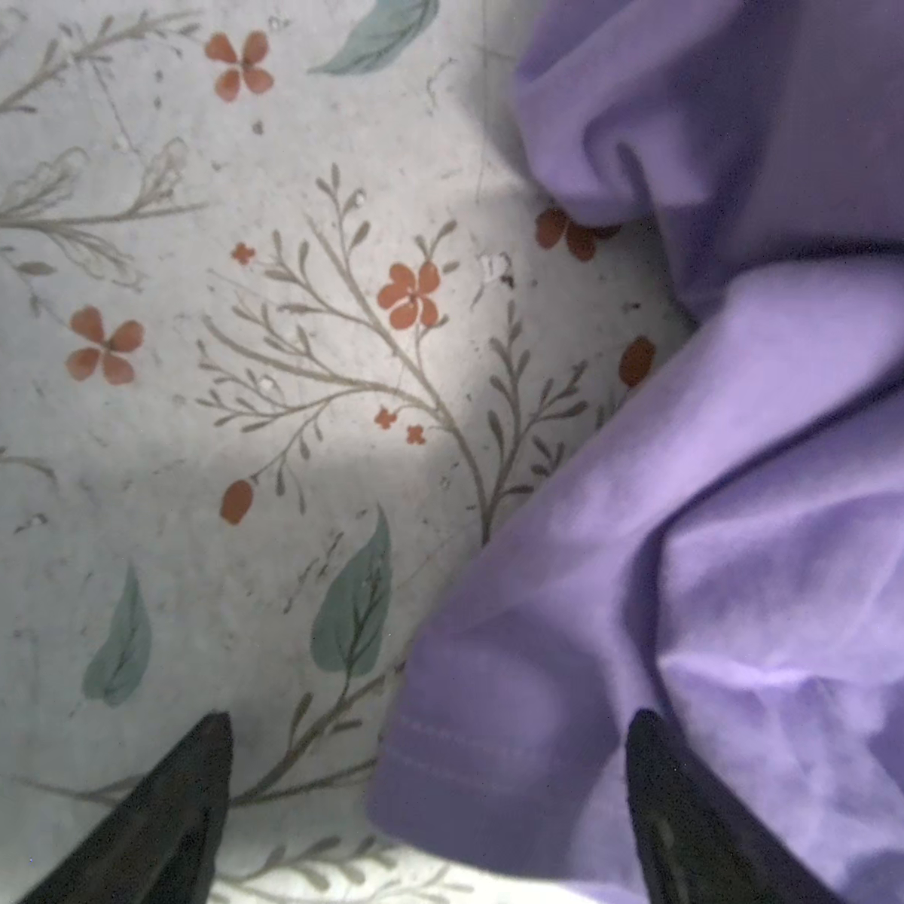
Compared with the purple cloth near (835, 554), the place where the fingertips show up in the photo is lower.
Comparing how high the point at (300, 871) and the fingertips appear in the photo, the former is lower.
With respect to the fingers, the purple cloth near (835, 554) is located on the right.
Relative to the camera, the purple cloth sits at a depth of 7.9 centimeters.
